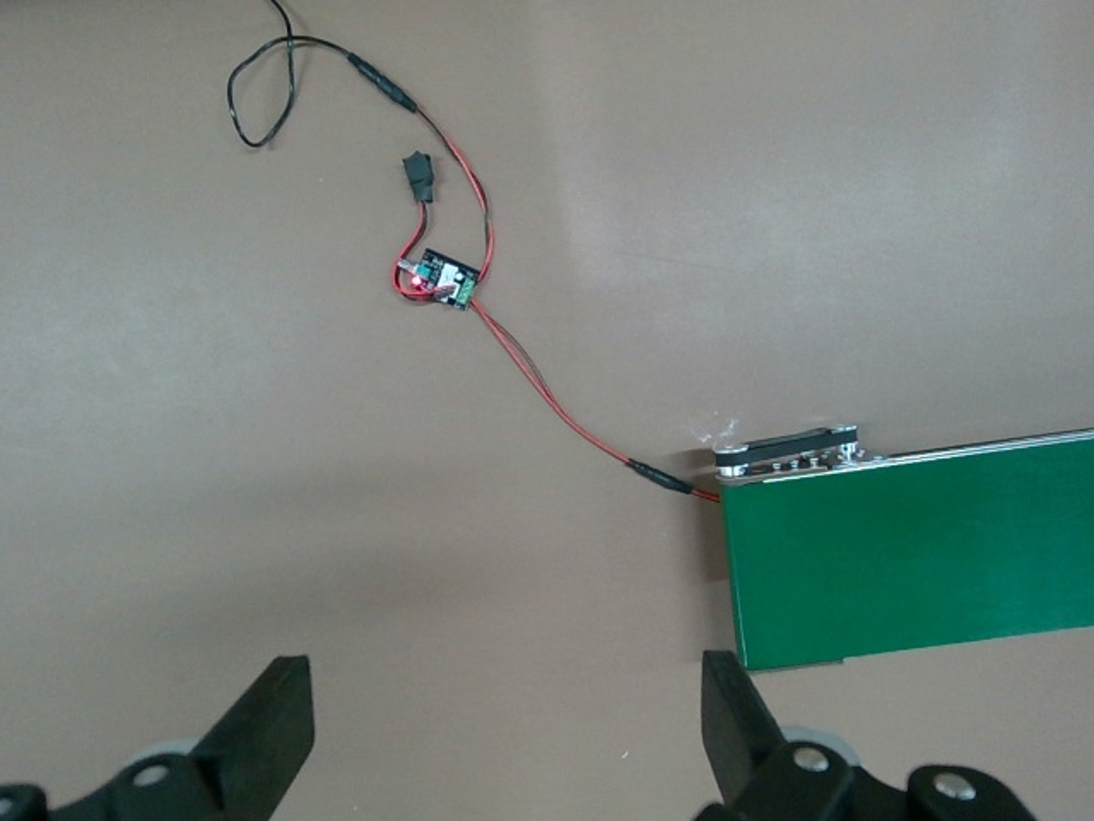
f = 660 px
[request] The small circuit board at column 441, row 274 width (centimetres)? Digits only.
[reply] 4.8
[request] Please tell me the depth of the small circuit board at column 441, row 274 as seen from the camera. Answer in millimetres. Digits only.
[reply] 542
